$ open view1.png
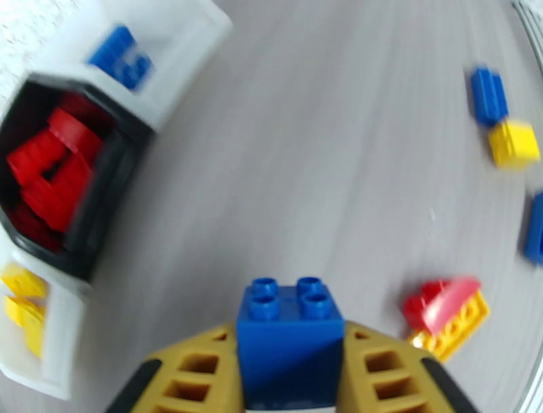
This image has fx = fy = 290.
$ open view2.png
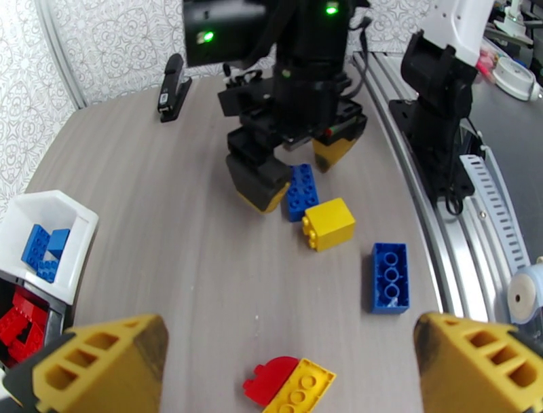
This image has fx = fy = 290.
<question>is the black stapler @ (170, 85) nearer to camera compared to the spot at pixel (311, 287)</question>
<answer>No</answer>
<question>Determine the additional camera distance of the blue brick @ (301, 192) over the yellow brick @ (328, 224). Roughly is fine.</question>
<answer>I'd say 0.04 m.</answer>
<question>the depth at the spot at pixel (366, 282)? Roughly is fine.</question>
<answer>Around 0.25 m.</answer>
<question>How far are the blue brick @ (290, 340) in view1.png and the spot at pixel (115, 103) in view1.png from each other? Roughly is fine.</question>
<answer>They're about 0.18 m apart.</answer>
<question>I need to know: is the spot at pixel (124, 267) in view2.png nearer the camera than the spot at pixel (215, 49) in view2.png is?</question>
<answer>No</answer>
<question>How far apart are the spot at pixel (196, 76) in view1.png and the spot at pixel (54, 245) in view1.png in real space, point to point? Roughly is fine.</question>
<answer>Just about 0.19 m.</answer>
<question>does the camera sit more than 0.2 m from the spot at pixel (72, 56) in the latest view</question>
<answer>Yes</answer>
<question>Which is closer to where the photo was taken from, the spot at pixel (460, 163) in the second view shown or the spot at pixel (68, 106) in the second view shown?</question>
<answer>Looks like the spot at pixel (460, 163) in the second view shown.</answer>
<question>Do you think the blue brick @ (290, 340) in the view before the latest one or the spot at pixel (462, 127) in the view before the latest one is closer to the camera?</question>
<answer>Closer: the blue brick @ (290, 340) in the view before the latest one</answer>
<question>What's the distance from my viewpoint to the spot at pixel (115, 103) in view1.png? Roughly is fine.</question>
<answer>0.16 m or so.</answer>
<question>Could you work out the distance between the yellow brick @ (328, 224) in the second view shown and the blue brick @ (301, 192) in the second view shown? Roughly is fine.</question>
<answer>approx 0.06 m</answer>
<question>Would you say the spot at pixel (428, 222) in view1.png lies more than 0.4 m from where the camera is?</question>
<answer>No</answer>
